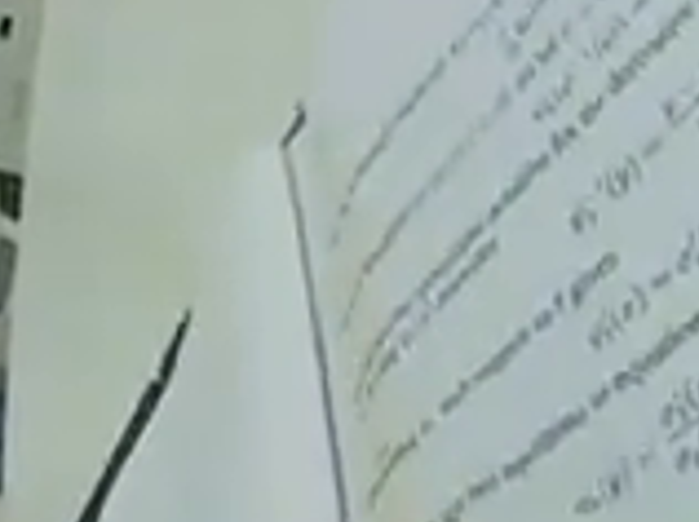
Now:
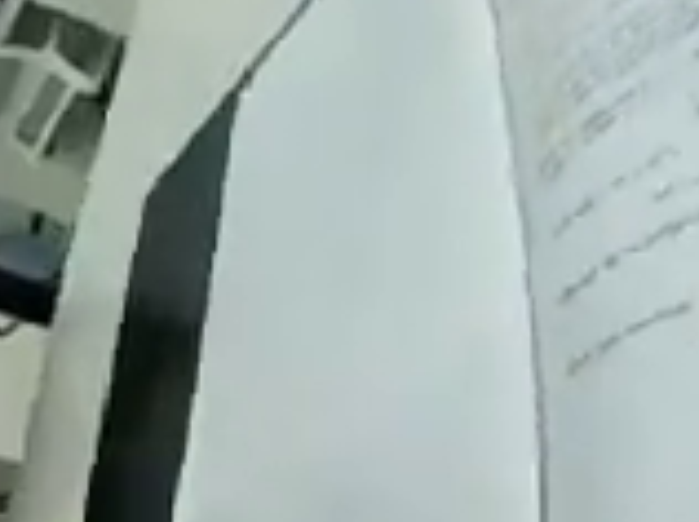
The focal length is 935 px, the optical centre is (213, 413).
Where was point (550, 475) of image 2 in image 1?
out of view
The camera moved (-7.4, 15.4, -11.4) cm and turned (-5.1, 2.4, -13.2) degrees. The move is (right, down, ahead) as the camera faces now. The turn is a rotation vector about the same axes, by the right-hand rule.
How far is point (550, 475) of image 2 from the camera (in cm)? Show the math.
Match in image 1: out of view, so can't triangulate
Depth by eye ≈ 17.0 cm
